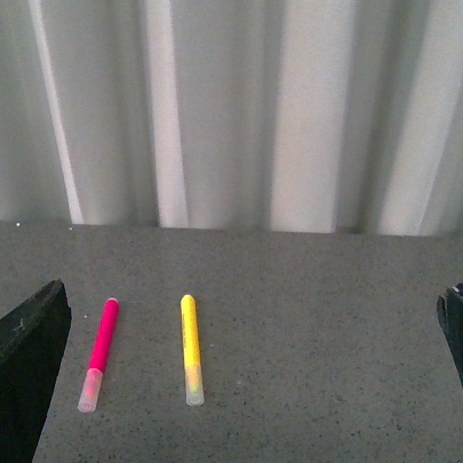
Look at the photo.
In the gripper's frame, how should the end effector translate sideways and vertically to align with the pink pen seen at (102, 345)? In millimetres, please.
Shift 117 mm left and 287 mm down.
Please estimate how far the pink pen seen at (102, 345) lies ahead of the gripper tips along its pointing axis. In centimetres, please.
23.9 cm more.
